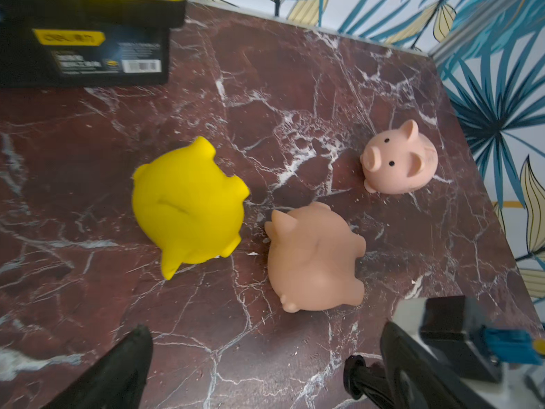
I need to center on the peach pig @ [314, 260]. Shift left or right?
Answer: Right
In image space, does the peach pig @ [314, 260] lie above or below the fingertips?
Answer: Above
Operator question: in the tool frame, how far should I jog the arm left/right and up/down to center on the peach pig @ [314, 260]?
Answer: Right: 5.1 centimeters and down: 7.1 centimeters
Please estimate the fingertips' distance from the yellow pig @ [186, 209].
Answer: 13.7 centimeters
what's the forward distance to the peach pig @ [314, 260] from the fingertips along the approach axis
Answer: 12.5 centimeters
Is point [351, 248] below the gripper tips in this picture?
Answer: No
